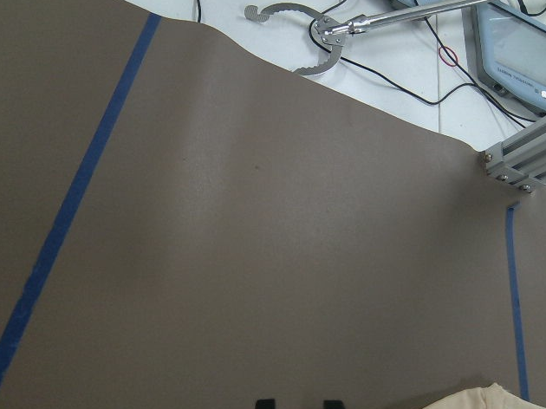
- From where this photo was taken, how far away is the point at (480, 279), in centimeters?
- It's roughly 38 centimetres from the lens.
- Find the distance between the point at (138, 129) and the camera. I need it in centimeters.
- Approximately 31 centimetres.
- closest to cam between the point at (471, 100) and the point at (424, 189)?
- That's the point at (424, 189).
